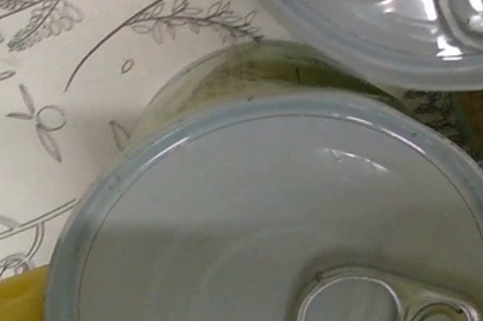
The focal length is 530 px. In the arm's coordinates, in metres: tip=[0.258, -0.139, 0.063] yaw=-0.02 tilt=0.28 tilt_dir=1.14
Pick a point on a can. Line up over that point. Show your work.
Can: pixel (292, 256)
Where the gripper would land: (292, 291)
Error right in the image ≈ -0.002 m
Error up in the image ≈ 0.012 m
Image right, in the arm's axes = (cos(yaw), sin(yaw)) = (cos(-0.02), sin(-0.02)) = (1.000, -0.020)
Image up, in the arm's axes = (-sin(yaw), cos(yaw)) = (0.020, 1.000)
Move = error right × image right + error up × image up = -0.002 × (1.000, -0.020) + 0.012 × (0.020, 1.000) = (-0.002, 0.012) m
New position = tip + move = (0.258, -0.139) + (-0.002, 0.012) = (0.256, -0.127) m
Distance to move = √((-0.002)² + 0.012²) = 0.012 m
Lined up already (within 0.02 m)? 0.012 < 0.02, so yes
